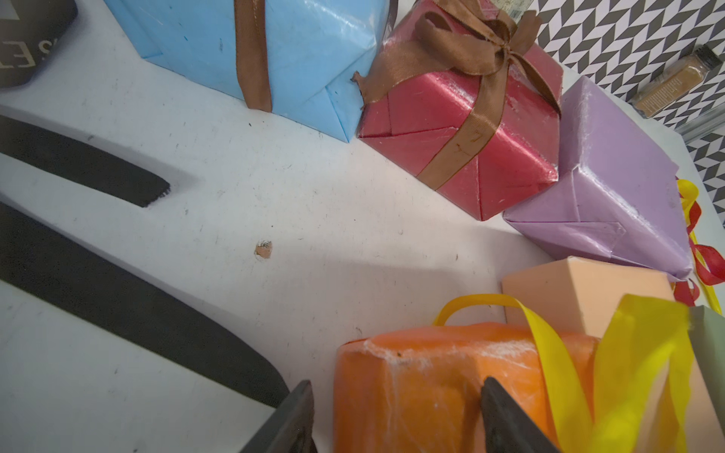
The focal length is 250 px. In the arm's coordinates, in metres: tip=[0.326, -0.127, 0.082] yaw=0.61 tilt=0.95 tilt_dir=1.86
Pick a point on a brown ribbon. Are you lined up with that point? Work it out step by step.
Brown ribbon: pixel (482, 54)
Going straight down, the gripper lands at: (378, 380)
Offset right in the picture ~ 0.054 m
Offset up in the picture ~ 0.162 m
Picture right, in the arm's axes = (cos(yaw), sin(yaw)) = (cos(0.61), sin(0.61)) = (0.820, 0.573)
Picture up, in the arm's axes = (-sin(yaw), cos(yaw)) = (-0.573, 0.820)
Move = offset right * picture right + offset up * picture up = 0.054 * (0.820, 0.573) + 0.162 * (-0.573, 0.820) = (-0.049, 0.164) m
Goal = tip + move = (0.326, -0.127) + (-0.049, 0.164) = (0.277, 0.037) m
Distance to move = sqrt((-0.049)**2 + 0.164**2) = 0.171 m
Lined up (within 0.02 m)? 0.171 >= 0.02, so no
